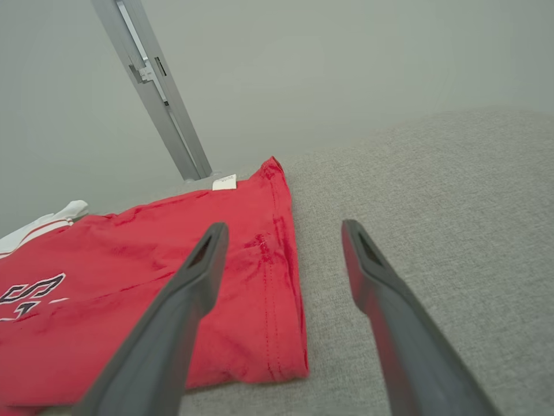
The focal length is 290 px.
| viewer distance to the spot at x=141, y=152 | 64.6cm |
| direct distance the spot at x=277, y=281–the small white label @ x=224, y=183 | 17.5cm |
| depth at the small white label @ x=224, y=183 | 32.5cm |
| sensor-to-spot at x=277, y=281 distance | 17.8cm |
